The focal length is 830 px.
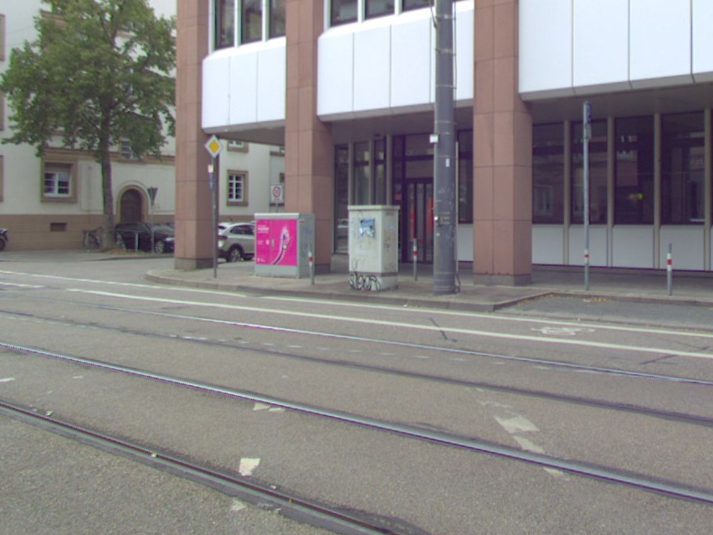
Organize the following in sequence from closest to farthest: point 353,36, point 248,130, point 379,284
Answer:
point 379,284, point 353,36, point 248,130

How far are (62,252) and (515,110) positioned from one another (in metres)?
31.2

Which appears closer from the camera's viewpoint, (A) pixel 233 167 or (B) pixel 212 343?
(B) pixel 212 343

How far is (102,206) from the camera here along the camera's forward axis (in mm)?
38346

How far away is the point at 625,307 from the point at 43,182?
3414cm

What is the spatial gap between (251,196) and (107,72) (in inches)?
696

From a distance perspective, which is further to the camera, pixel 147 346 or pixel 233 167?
pixel 233 167

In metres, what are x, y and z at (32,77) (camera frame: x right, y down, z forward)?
(-12.83, -7.43, 34.46)

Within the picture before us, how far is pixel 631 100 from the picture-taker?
53.6 ft

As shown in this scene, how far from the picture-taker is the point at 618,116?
18.8 meters

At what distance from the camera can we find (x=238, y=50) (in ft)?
76.0

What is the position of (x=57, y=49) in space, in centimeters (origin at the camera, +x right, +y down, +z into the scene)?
(-1241, -890, 3595)

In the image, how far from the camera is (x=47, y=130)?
3782 centimetres

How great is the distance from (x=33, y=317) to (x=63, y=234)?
30320 millimetres

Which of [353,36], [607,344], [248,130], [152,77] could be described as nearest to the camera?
[607,344]

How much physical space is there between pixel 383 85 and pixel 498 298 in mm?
6310

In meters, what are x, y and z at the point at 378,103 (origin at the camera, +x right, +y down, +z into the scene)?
(0.53, -3.69, 19.14)

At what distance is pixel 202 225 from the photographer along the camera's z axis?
24.3m

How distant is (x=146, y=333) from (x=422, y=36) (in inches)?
388

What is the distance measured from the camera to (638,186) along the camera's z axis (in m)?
20.1

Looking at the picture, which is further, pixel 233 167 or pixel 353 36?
pixel 233 167

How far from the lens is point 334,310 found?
1488 cm

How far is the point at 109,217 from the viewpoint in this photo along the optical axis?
3845cm
